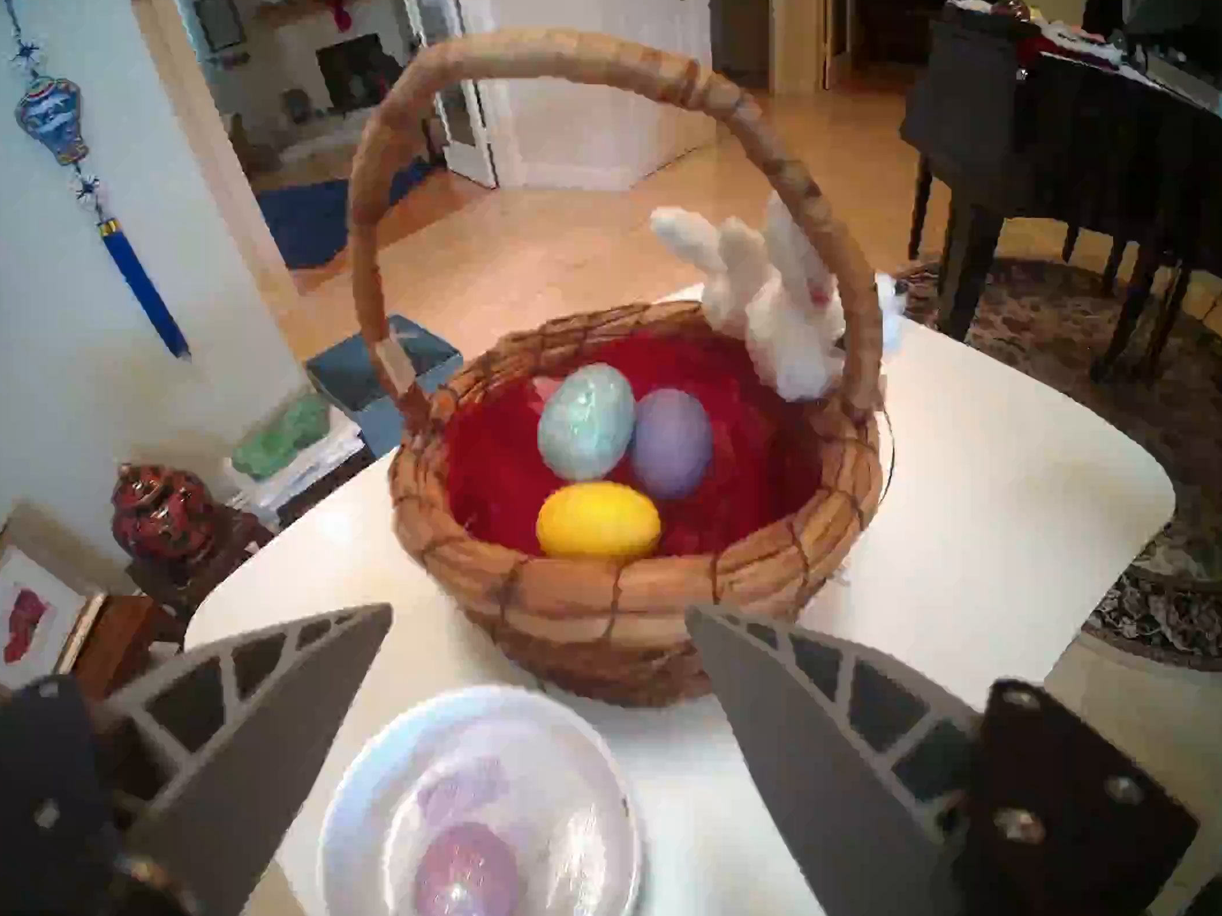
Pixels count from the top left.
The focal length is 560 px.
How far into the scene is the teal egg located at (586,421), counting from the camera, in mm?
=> 237 mm
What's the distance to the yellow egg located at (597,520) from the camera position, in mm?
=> 231 mm
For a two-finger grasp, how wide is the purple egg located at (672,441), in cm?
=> 3.7 cm
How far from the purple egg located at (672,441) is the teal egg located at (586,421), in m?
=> 0.040 m
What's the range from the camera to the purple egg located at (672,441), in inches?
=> 9.7 in
